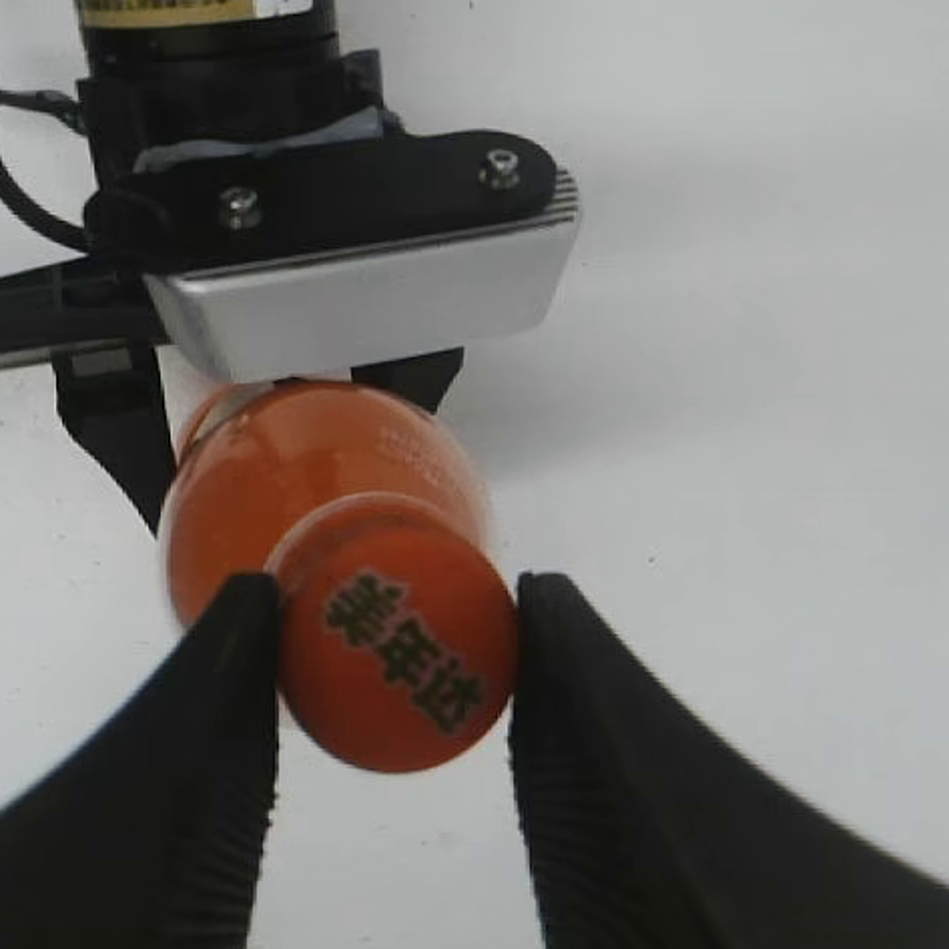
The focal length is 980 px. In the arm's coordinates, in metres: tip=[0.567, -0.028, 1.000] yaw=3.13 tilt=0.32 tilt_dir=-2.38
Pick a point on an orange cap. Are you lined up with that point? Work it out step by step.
Orange cap: at (398, 641)
Where the gripper would land: (400, 651)
Error right in the picture ≈ -0.003 m
Error up in the picture ≈ 0.006 m
Picture right, in the arm's axes = (cos(yaw), sin(yaw)) = (cos(3.13), sin(3.13)) = (-1.000, 0.012)
Picture up, in the arm's axes = (-sin(yaw), cos(yaw)) = (-0.012, -1.000)
Move = error right × picture right + error up × picture up = -0.003 × (-1.000, 0.012) + 0.006 × (-0.012, -1.000) = (0.003, -0.006) m
New position = tip + move = (0.567, -0.028) + (0.003, -0.006) = (0.570, -0.034) m
Length of the move = √(0.003² + (-0.006)²) = 0.007 m
Lined up (within 0.02 m)? 0.007 < 0.02, so yes
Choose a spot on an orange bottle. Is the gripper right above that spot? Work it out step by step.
Orange bottle: at (358, 470)
Where the gripper would land: (400, 651)
Error right in the picture ≈ 0.004 m
Error up in the picture ≈ 0.013 m
Picture right, in the arm's axes = (cos(yaw), sin(yaw)) = (cos(3.13), sin(3.13)) = (-1.000, 0.012)
Picture up, in the arm's axes = (-sin(yaw), cos(yaw)) = (-0.012, -1.000)
Move = error right × picture right + error up × picture up = 0.004 × (-1.000, 0.012) + 0.013 × (-0.012, -1.000) = (-0.004, -0.013) m
New position = tip + move = (0.567, -0.028) + (-0.004, -0.013) = (0.563, -0.041) m
Length of the move = √((-0.004)² + (-0.013)²) = 0.014 m
Lined up (within 0.02 m)? 0.014 < 0.02, so yes
